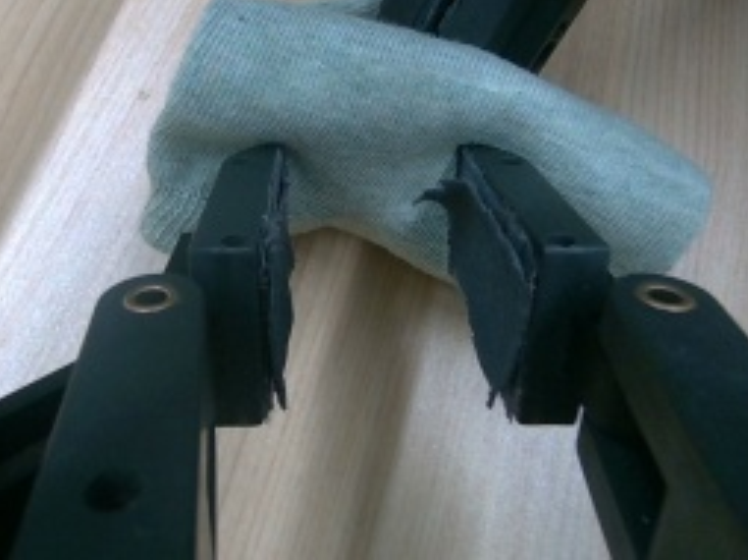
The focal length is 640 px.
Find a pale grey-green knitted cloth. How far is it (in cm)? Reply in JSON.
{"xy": [307, 78], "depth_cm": 9.4}
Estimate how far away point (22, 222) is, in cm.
13.9
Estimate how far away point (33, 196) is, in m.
0.141
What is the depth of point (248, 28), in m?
0.094
